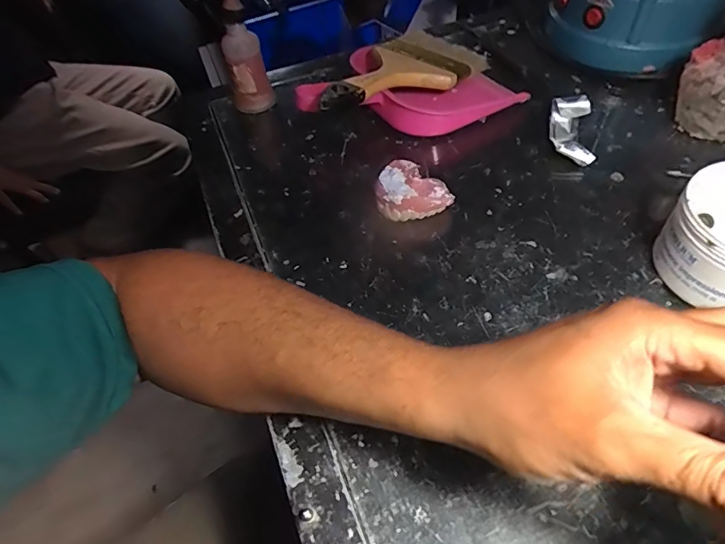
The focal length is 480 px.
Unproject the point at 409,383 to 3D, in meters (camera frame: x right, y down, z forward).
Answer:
(0.021, 0.050, 0.213)

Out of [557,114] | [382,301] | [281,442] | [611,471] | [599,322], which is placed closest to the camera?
[611,471]

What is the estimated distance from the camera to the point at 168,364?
0.917ft

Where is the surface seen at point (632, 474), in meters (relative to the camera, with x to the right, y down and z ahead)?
(0.089, 0.067, 0.157)

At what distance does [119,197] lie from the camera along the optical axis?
1.194 metres

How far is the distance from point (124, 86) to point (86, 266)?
111.5 cm

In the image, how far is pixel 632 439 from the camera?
0.157 meters

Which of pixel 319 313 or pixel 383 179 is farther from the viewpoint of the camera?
pixel 383 179

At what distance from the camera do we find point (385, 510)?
262 mm

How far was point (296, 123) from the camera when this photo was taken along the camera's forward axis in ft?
1.611

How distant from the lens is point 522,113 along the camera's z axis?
1.527 ft

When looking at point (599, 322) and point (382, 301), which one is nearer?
point (599, 322)

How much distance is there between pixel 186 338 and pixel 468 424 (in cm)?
16.3

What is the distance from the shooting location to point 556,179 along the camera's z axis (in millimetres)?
411

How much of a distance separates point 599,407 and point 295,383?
5.48 inches

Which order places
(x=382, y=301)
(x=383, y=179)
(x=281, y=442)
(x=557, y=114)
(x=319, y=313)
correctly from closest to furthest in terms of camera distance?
(x=319, y=313) → (x=281, y=442) → (x=382, y=301) → (x=383, y=179) → (x=557, y=114)

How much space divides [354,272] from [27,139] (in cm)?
101.1

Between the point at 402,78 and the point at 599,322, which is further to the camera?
the point at 402,78

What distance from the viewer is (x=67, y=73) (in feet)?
4.178

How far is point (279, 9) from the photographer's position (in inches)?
32.46

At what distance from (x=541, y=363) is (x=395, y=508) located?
133 mm

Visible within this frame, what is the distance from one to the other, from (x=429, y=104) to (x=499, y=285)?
0.216 m

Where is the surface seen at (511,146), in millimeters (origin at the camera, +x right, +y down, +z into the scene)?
(138, -117, 442)
